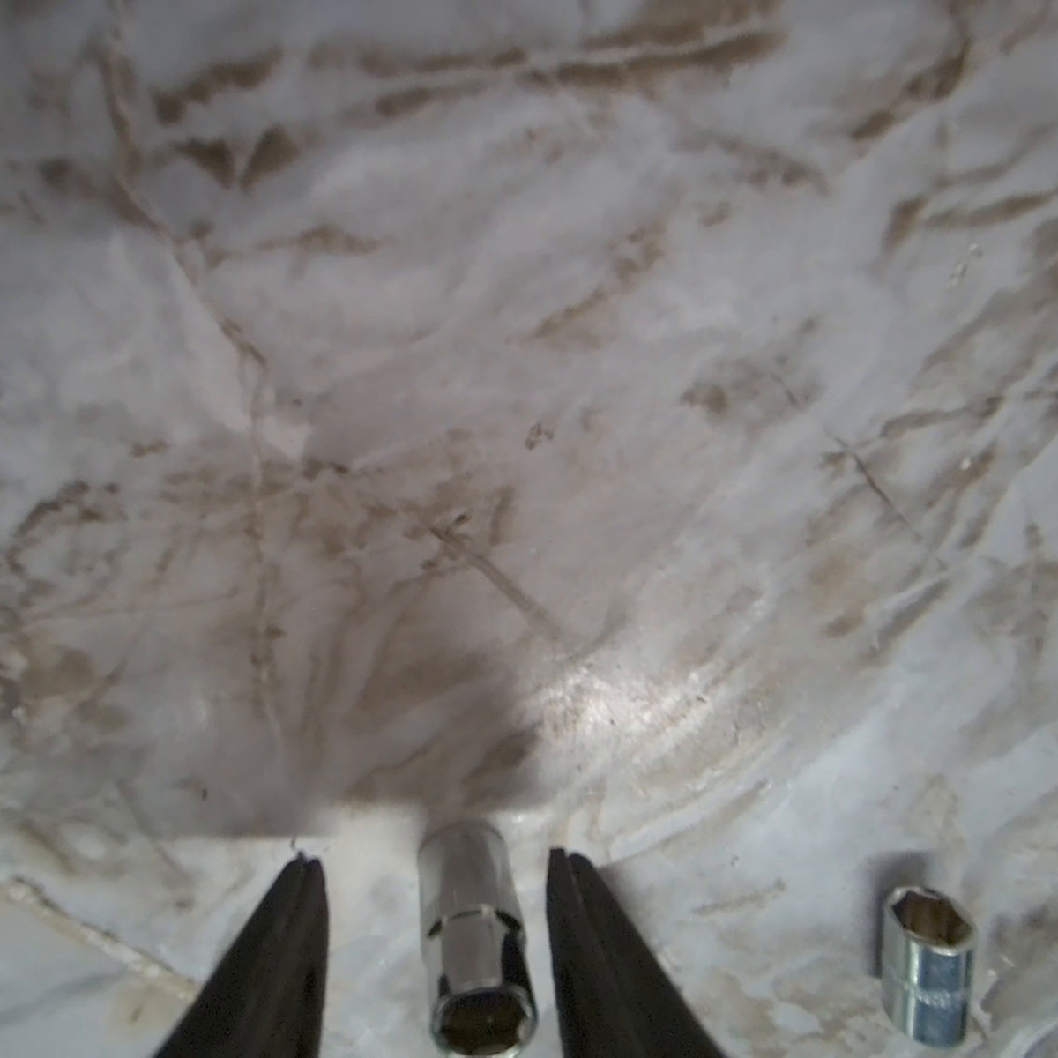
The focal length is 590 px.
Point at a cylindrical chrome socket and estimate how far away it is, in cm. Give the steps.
Pixel: (474, 936)
Edges: (420, 946), (523, 934)
Apparent size = √((523 - 420)² + (946 - 934)²) = 104 px
Actual size ≈ 1.6 cm
Depth = focal length × actual size / apparent size = 590 × 1.6 / 104 = 9.1 cm
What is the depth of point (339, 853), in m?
0.11
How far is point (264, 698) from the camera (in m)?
0.10
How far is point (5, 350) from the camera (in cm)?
8.0
